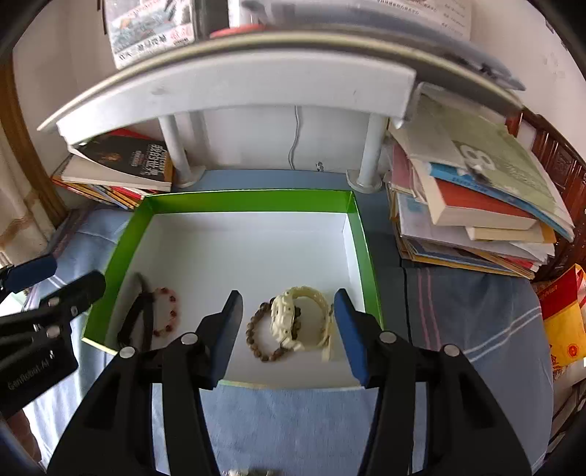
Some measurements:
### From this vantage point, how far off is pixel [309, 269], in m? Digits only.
0.268

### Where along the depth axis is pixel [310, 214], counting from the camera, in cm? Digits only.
27.9

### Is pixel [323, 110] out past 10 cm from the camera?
Yes.

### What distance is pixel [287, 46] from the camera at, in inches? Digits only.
2.9

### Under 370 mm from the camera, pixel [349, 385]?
Yes.

